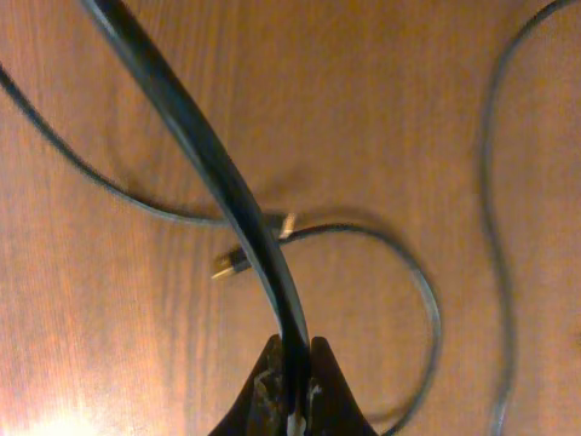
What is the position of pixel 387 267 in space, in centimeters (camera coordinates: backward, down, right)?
(-27.1, 3.4, 6.8)

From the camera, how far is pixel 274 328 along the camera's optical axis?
0.264m

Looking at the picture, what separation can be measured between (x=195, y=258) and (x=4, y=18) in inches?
6.95

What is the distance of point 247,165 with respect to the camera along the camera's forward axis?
0.254m

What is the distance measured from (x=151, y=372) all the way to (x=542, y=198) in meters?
0.302

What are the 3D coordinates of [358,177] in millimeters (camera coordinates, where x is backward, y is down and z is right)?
(-264, -27, 46)

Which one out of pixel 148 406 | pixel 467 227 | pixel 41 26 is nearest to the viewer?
pixel 41 26

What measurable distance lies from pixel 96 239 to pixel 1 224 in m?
0.054

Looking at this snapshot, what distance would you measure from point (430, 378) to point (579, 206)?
0.173m

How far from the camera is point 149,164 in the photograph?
246mm

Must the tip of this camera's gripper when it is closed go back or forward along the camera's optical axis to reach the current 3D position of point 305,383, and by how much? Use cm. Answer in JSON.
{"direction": "back", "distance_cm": 2.2}

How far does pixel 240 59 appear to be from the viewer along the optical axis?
0.815 ft

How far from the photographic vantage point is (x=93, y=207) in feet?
0.801

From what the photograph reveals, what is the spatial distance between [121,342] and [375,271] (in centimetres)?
17.2

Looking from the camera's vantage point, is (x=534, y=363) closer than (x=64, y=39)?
No

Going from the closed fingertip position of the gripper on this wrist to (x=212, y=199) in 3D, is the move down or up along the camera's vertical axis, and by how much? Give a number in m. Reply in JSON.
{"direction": "up", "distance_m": 0.046}

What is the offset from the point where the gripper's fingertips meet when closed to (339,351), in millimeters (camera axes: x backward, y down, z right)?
(-176, 59, 31)

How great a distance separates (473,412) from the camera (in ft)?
0.946

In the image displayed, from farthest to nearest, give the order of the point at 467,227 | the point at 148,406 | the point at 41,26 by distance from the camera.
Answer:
the point at 467,227 > the point at 148,406 > the point at 41,26

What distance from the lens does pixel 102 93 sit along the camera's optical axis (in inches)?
9.45

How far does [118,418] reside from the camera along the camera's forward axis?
0.254 meters

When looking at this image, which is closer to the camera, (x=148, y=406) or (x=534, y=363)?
(x=148, y=406)

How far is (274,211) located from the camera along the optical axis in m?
0.258

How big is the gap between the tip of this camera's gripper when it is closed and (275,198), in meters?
0.170

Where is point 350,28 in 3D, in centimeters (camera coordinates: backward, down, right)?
(-25.6, -12.4, 3.9)

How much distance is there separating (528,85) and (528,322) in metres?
0.177

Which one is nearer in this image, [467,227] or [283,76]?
[283,76]
